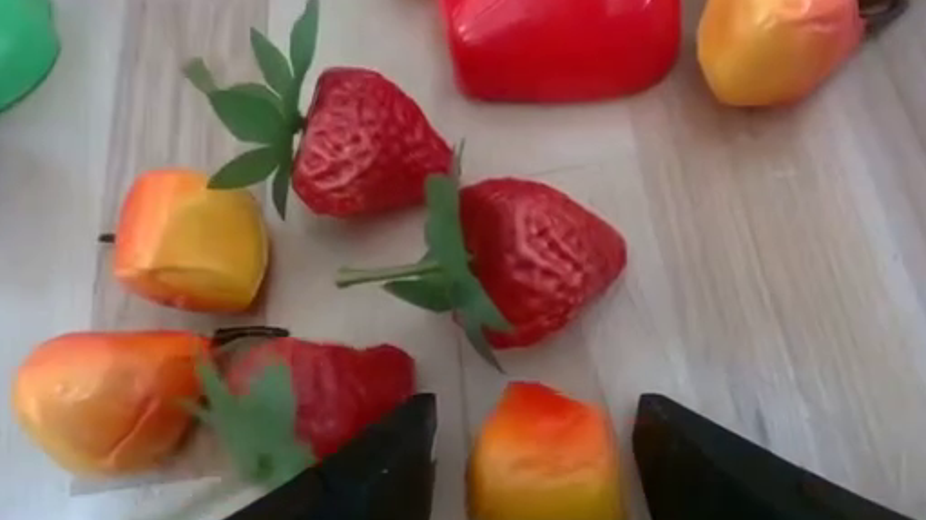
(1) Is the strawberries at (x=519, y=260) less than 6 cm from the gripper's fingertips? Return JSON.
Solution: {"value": true}
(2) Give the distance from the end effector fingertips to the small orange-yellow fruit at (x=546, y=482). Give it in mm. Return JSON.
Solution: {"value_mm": 23}
